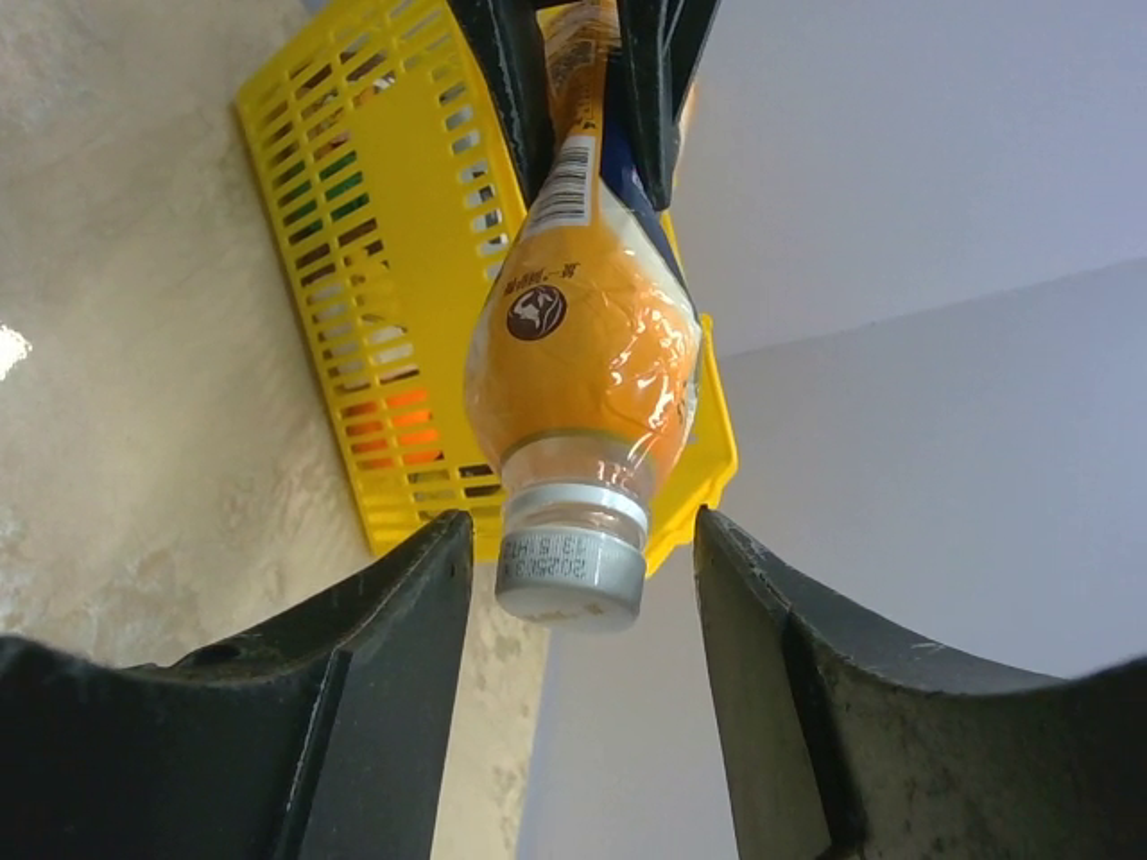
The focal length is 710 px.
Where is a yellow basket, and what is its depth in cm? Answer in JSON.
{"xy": [380, 156], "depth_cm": 46.8}
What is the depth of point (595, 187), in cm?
16.8
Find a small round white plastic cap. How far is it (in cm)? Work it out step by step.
Pixel: (567, 577)
Endpoints: (499, 566), (642, 590)
Size in pixels = sqrt((642 - 499)**2 + (590 - 566)**2) = 145 px
Actual size ~ 2.9 cm
Depth = focal length * actual size / size in pixels = 710 * 2.9 / 145 = 14.2 cm
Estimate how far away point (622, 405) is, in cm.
14.6
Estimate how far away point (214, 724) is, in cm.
4.8
